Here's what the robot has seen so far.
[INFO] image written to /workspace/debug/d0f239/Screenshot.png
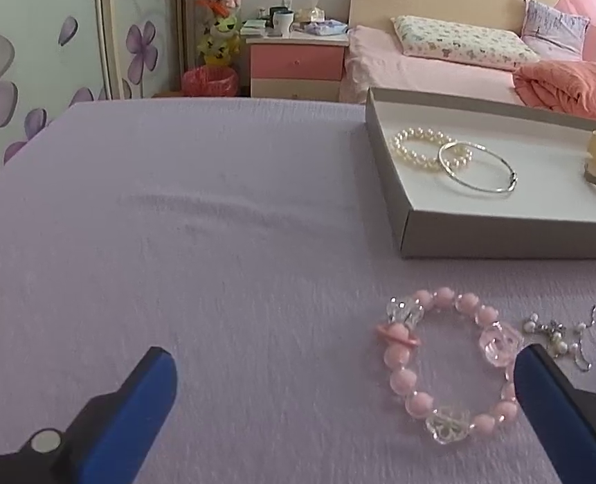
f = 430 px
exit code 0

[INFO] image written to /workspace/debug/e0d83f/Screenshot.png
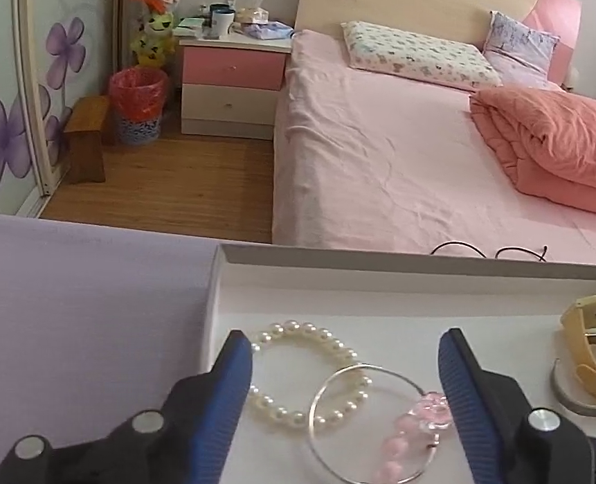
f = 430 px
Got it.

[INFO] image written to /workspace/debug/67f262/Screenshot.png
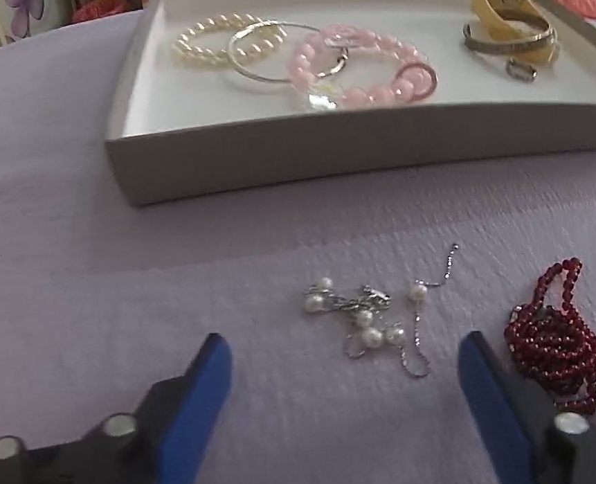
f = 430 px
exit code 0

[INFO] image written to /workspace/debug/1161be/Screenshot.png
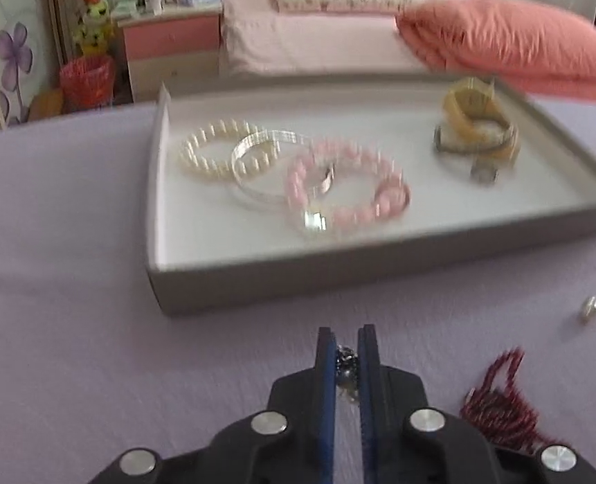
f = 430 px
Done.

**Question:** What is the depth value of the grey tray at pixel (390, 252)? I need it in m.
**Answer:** approx. 0.213 metres

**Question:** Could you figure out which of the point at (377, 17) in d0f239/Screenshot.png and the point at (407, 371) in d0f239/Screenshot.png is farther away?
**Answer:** the point at (377, 17) in d0f239/Screenshot.png

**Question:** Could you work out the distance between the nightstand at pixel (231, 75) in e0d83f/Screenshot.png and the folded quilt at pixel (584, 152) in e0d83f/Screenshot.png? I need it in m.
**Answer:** approx. 1.377 metres

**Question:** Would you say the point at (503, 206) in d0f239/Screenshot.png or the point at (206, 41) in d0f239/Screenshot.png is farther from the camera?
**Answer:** the point at (206, 41) in d0f239/Screenshot.png

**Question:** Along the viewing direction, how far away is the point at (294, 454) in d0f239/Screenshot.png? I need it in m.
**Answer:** approx. 0.160 metres

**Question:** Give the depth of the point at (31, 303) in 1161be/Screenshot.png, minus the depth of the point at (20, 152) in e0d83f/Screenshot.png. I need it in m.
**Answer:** -0.988 metres

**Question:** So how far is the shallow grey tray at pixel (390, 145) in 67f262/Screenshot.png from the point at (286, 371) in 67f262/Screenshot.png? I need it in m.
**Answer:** approx. 0.098 metres

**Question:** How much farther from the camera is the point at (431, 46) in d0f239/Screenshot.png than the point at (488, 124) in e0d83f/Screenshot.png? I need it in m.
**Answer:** 0.346 metres

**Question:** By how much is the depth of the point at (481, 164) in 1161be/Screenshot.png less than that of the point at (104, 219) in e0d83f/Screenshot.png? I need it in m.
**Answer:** 1.071 metres

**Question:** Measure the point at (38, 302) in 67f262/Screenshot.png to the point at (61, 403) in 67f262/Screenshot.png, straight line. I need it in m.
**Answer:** approx. 0.043 metres

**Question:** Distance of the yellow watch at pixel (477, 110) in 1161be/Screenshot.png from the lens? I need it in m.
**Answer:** approx. 0.345 metres

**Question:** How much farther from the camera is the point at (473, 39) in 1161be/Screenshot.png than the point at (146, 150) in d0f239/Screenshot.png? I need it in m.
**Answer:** 0.657 metres

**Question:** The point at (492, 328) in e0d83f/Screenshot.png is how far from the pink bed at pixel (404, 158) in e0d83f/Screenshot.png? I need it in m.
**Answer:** approx. 0.867 metres

